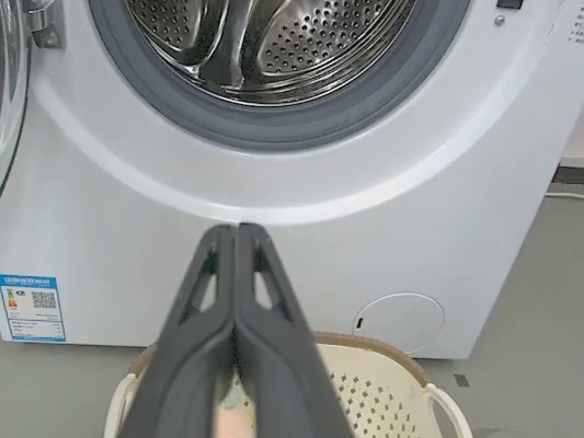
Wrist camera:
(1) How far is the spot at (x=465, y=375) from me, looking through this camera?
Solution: ~74.7 cm
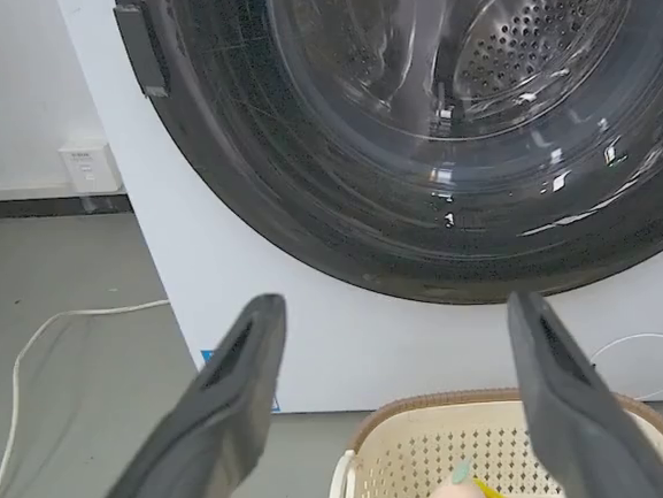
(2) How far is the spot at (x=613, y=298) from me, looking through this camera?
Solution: ~52.5 cm
